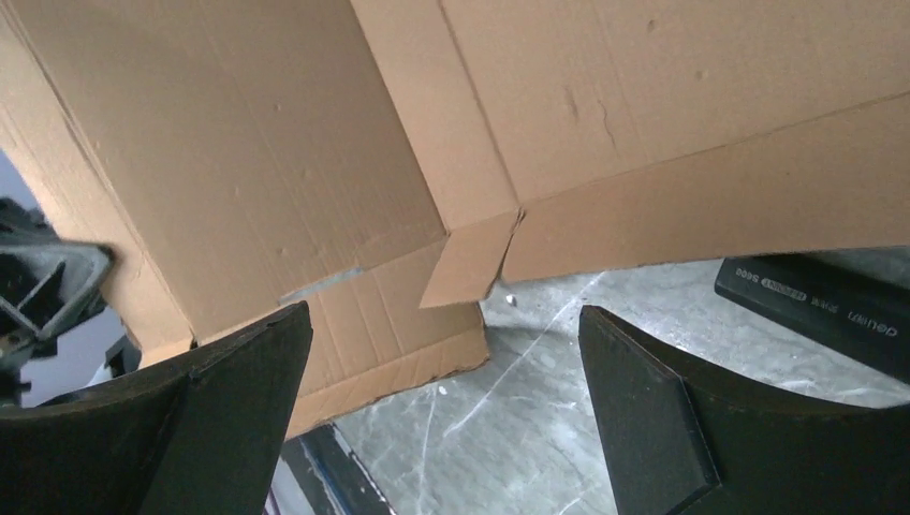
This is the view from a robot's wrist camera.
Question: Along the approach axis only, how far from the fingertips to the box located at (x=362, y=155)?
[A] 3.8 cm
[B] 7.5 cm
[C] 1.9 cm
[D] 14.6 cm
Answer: [D] 14.6 cm

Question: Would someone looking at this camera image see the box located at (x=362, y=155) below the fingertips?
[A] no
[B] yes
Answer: [A] no

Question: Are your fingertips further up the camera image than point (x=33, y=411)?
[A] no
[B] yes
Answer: [B] yes

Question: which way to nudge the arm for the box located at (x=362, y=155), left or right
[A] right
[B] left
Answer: [B] left

